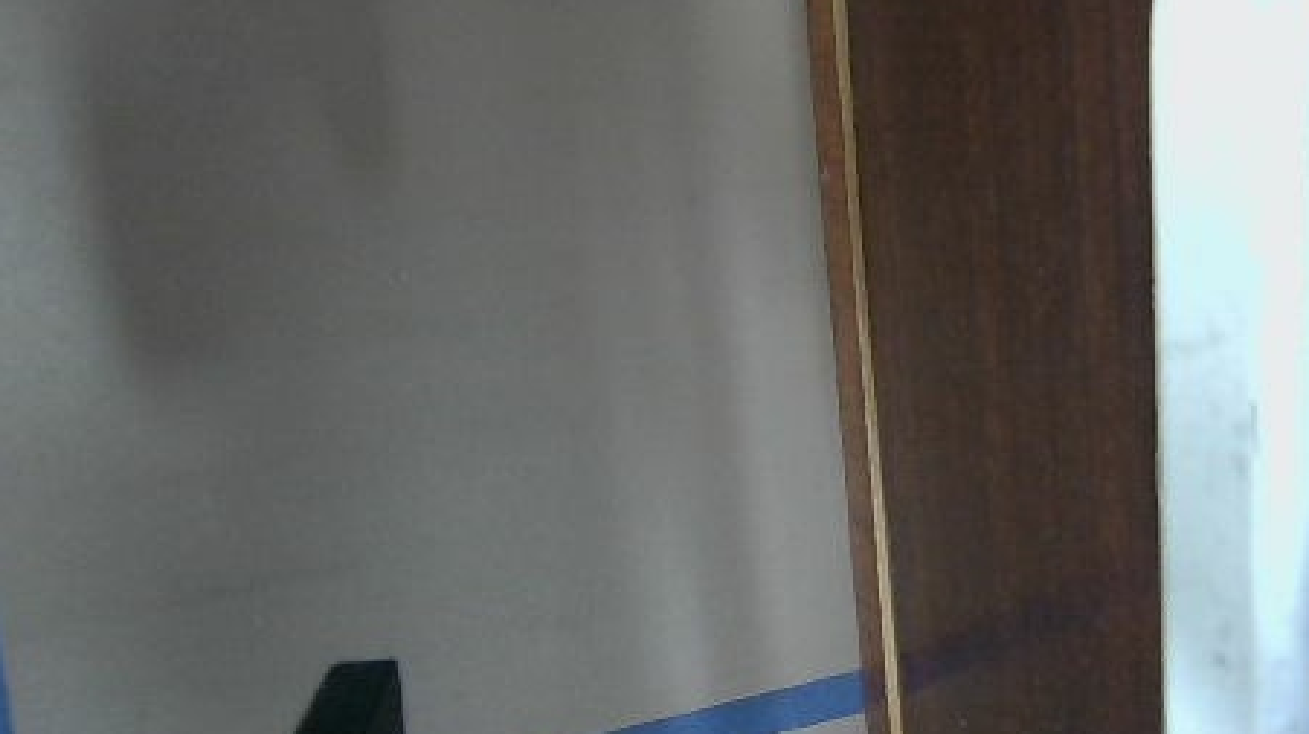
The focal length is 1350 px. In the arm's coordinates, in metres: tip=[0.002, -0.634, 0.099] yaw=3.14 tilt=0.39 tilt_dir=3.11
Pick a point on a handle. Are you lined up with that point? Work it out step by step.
Handle: pixel (1246, 375)
Where the gripper would land: (561, 447)
Offset right in the image ≈ 0.023 m
Offset up in the image ≈ 0.045 m
Image right, in the arm's axes = (cos(yaw), sin(yaw)) = (cos(3.14), sin(3.14)) = (-1.000, 0.002)
Image up, in the arm's axes = (-sin(yaw), cos(yaw)) = (-0.002, -1.000)
Move = offset right · image right + offset up · image up = 0.023 · (-1.000, 0.002) + 0.045 · (-0.002, -1.000) = (-0.023, -0.045) m
Goal = tip + move = (0.002, -0.634) + (-0.023, -0.045) = (-0.021, -0.679) m
Distance to move = √((-0.023)² + (-0.045)²) = 0.051 m
Lined up (within 0.02 m)? 0.051 ≥ 0.02, so no
